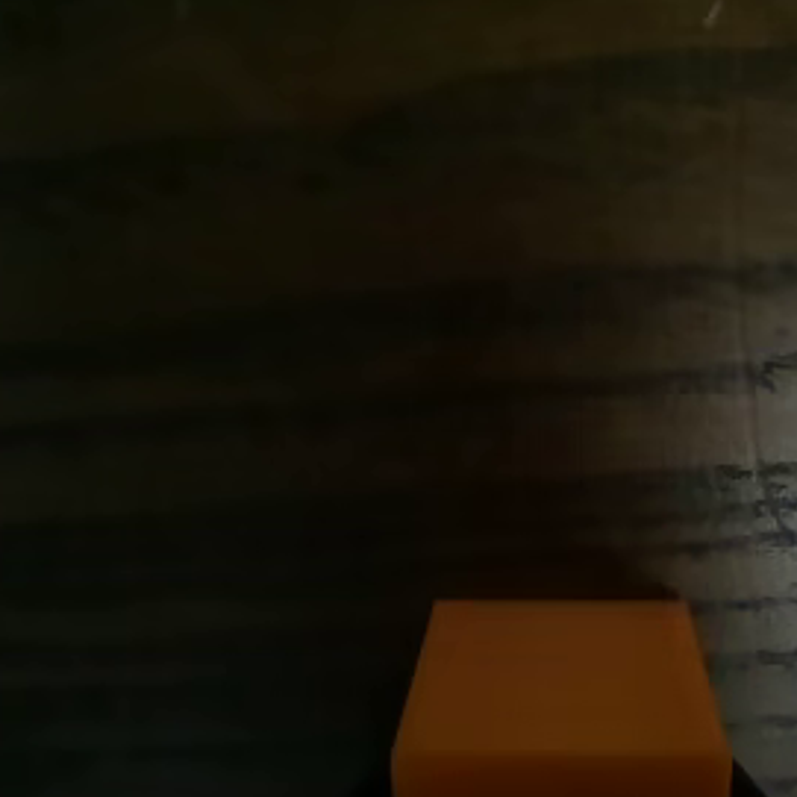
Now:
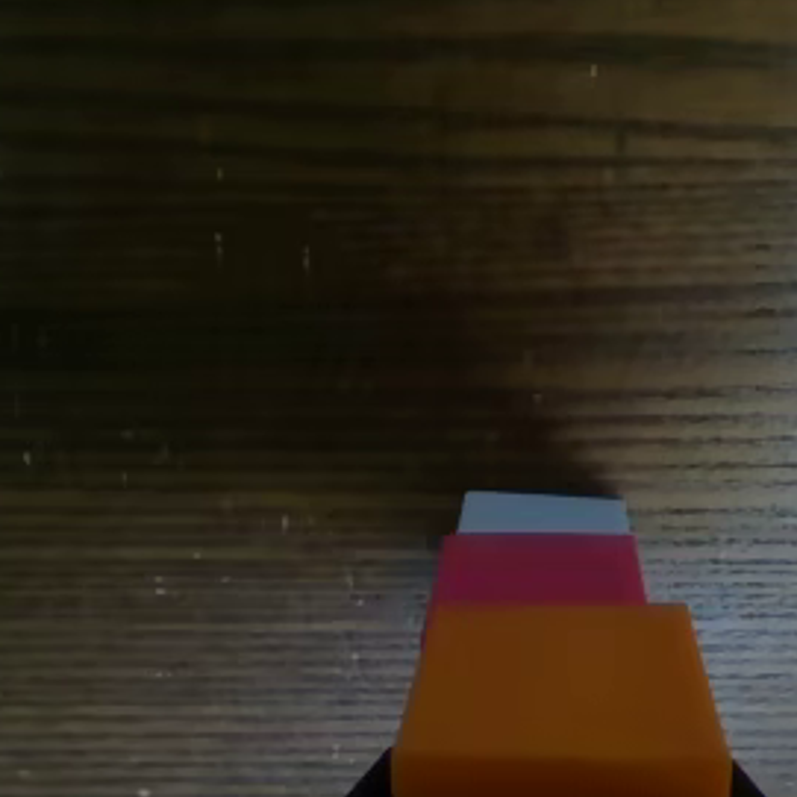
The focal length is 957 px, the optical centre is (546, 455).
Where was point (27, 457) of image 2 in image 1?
out of view
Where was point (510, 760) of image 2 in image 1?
on the gripper
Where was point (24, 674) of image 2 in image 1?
out of view
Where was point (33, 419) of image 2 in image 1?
out of view
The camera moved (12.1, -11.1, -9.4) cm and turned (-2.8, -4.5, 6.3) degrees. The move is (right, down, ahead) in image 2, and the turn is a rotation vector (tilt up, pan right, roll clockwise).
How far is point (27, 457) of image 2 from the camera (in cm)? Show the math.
Same point in image 1: out of view, so can't triangulate
Depth ≈ 15.2 cm
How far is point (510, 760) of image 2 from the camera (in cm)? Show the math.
Same point in image 1: it moves with the camera, so can't triangulate
Depth ≈ 7.6 cm
